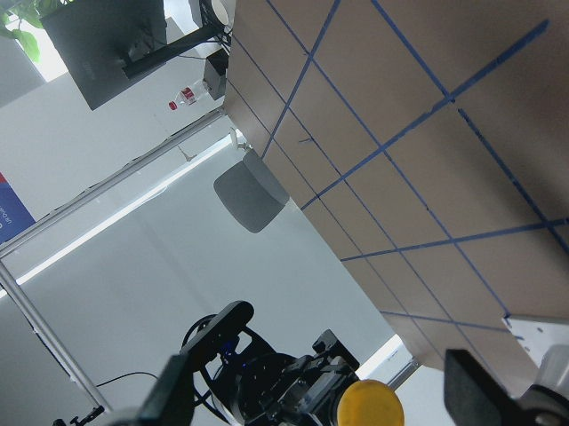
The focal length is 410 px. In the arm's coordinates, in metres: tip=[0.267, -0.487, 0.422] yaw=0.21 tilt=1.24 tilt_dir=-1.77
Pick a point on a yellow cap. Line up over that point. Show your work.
Yellow cap: at (368, 403)
Where the gripper would land: right of the image
Gap right in the image ≈ 0.039 m, ignoring height (the point only appears left of the landing spot because of the viewpoint)
Gap up in the image ≈ -0.129 m
Image right, in the arm's axes = (cos(yaw), sin(yaw)) = (cos(0.21), sin(0.21)) = (0.978, 0.208)
Image up, in the arm's axes = (-sin(yaw), cos(yaw)) = (-0.208, 0.978)
Move = gap right × image right + gap up × image up = 0.039 × (0.978, 0.208) + (-0.129) × (-0.208, 0.978) = (0.065, -0.118) m
New position = tip + move = (0.267, -0.487) + (0.065, -0.118) = (0.332, -0.605) m
Length of the move = √(0.065² + (-0.118)²) = 0.135 m
Lined up before moving (within 0.02 m)? 0.135 ≥ 0.02, so no
